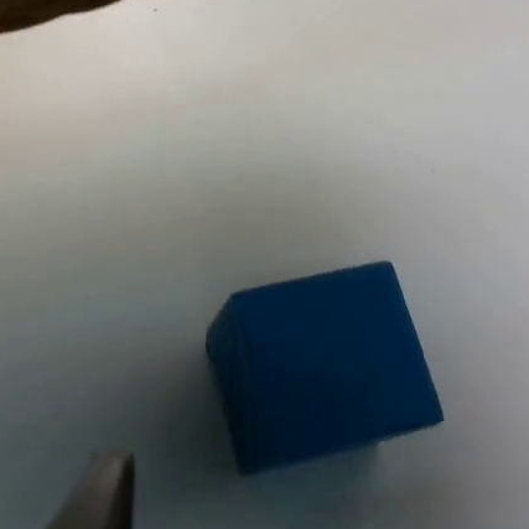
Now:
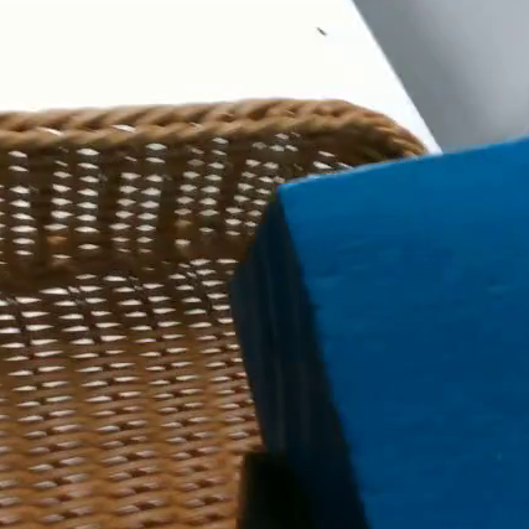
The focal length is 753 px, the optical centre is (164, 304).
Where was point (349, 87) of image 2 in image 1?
out of view
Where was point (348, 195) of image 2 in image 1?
moved
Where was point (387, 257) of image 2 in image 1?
moved
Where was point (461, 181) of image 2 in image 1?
moved
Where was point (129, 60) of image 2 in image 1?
out of view
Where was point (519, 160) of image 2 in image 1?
moved
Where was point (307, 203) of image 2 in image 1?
moved
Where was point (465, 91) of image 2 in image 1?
out of view
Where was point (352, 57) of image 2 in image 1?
out of view
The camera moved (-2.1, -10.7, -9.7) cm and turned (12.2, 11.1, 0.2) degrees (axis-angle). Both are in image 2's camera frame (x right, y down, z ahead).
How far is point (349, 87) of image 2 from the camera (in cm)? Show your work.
Same point in image 1: out of view, so can't triangulate
Estimated depth ≈ 61.8 cm
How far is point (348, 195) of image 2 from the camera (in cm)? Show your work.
Same point in image 1: it moved, so can't triangulate
Estimated depth ≈ 9.4 cm
